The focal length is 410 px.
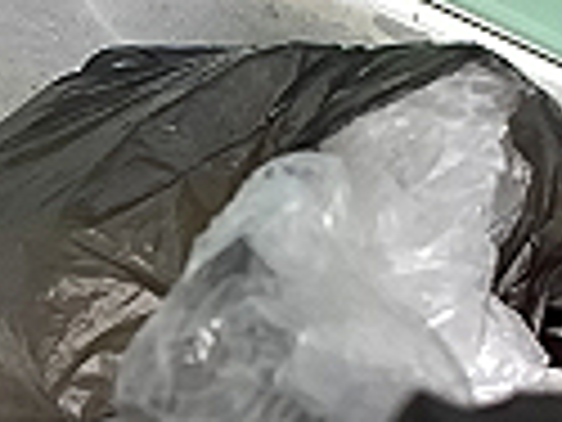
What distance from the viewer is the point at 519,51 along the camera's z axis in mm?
911

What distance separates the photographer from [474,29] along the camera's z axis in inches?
38.81

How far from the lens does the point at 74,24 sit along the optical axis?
70.4 centimetres

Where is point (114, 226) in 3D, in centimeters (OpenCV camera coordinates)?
(-5.7, 0.5, 14.1)

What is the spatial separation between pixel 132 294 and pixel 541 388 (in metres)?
0.155

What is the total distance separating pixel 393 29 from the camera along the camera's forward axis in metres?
0.948

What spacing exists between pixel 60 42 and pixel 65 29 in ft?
0.085

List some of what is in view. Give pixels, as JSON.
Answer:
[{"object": "dark trash bag", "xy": [56, 168]}]

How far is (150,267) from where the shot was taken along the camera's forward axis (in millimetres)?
142

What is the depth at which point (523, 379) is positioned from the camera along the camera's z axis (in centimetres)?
14.3

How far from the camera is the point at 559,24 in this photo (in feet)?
2.877

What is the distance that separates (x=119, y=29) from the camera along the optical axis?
0.728 metres

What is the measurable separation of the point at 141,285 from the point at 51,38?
0.716m

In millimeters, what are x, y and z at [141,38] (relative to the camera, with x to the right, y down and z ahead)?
(-250, -311, 736)

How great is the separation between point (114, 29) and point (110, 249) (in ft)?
2.346
